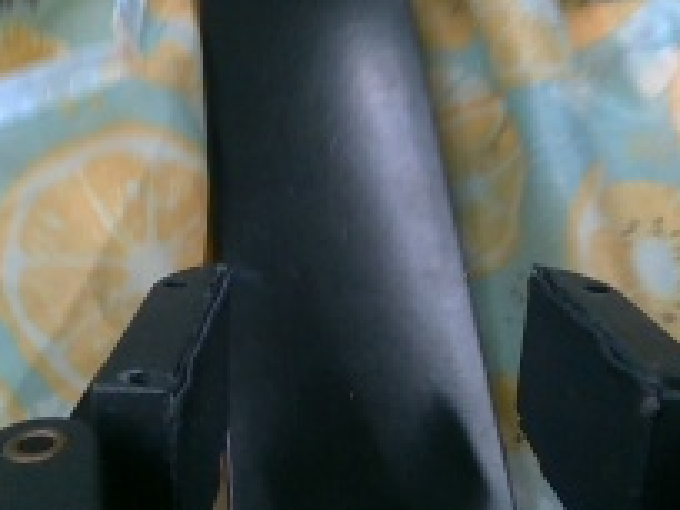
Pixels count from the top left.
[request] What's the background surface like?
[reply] Light blue with an orange-slice print
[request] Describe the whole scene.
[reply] A long, smooth black object runs from the top of the view to the bottom, between two black gripper jaws. Behind it is a wrinkled light blue covering printed with orange citrus slices. The image is somewhat blurry, and light reflects off the right side of the black object.
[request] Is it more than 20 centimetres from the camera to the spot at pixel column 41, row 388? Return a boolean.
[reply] False
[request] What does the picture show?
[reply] A close view of a smooth black object between two black gripper jaws, over a citrus-patterned covering.
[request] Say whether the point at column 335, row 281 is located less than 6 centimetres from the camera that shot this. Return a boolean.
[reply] False
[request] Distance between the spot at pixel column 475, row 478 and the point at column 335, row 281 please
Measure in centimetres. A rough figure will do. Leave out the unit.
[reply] 4
